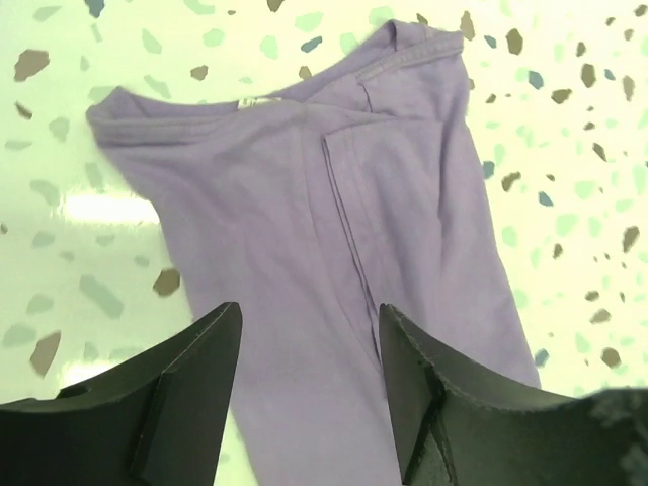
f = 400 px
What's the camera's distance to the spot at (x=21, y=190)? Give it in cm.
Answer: Looks like 22.4 centimeters.
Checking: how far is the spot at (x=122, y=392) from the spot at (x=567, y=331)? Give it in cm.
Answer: About 34.3 centimeters apart.
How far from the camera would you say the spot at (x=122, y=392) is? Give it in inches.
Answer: Approximately 2.7 inches.
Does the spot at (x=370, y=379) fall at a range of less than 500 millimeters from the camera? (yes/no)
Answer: yes
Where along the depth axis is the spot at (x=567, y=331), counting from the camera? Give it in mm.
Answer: It's about 320 millimeters away.
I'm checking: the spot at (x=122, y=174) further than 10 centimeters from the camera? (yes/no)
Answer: yes
